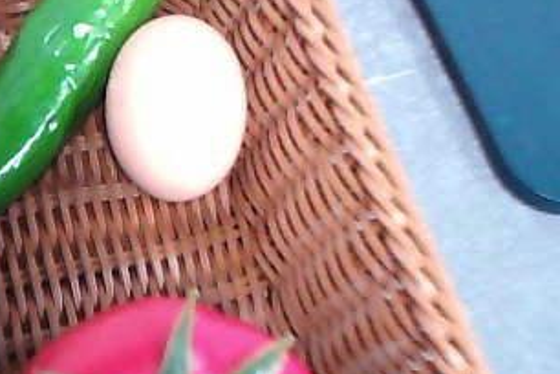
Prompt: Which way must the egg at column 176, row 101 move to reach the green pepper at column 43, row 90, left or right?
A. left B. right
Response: A

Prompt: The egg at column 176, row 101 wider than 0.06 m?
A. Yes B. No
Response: B

